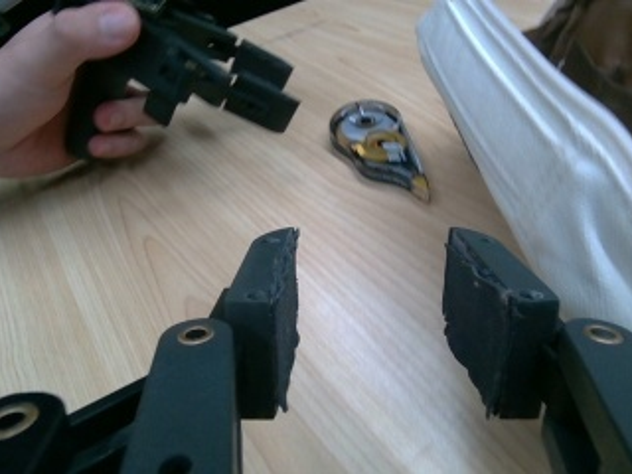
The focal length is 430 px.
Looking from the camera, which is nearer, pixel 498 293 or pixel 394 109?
pixel 498 293

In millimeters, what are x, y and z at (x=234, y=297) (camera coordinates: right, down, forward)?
(-14, 10, 74)

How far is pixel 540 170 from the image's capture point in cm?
10.6

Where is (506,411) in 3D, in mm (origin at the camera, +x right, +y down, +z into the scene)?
(35, 32, 76)

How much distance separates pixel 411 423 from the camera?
0.16 metres

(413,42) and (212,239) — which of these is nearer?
(212,239)

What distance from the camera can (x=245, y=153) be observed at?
0.30 m

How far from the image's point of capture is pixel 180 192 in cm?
28.2

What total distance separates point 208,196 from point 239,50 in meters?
0.10

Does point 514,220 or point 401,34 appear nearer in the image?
point 514,220

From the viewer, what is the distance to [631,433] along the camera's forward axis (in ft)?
0.16

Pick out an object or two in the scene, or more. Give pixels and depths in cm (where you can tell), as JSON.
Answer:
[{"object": "open white pouch", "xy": [571, 186], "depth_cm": 9.5}, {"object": "clear correction-tape dispenser", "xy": [378, 141]}]

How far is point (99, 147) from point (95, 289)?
0.332ft

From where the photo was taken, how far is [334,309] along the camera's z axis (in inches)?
7.94

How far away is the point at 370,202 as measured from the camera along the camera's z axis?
249 mm

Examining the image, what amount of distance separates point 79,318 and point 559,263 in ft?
0.71

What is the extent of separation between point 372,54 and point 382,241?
23.4cm

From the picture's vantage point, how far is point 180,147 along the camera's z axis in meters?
0.32
